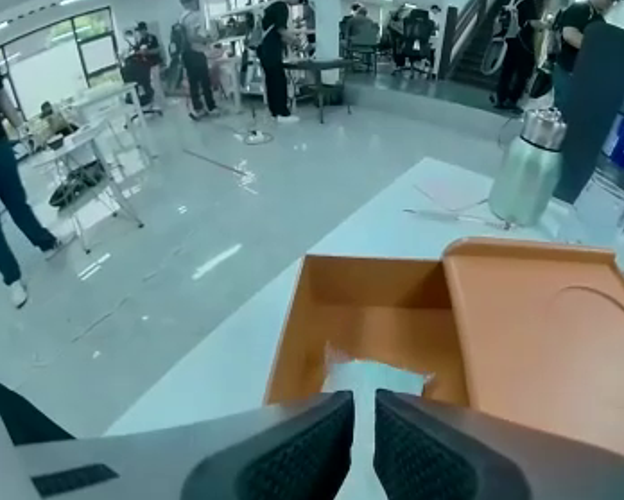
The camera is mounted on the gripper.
Input: Need depth of the spot at [384, 271] from the camera. (Unit: m) No need to be exact.
Output: 0.17 m
Input: distance camera the spot at [608, 235]
(Unit: m) No need to be exact.
Output: 0.17 m
Input: For this image, determine the depth of the spot at [569, 287]. (Unit: m) No need to be exact.
Output: 0.12 m
Input: Which has the lower depth value, the spot at [305, 370] or the spot at [372, 190]?
Output: the spot at [305, 370]
Input: In terms of depth, which comes first from the camera: the spot at [169, 128] or the spot at [293, 246]?
Output: the spot at [293, 246]
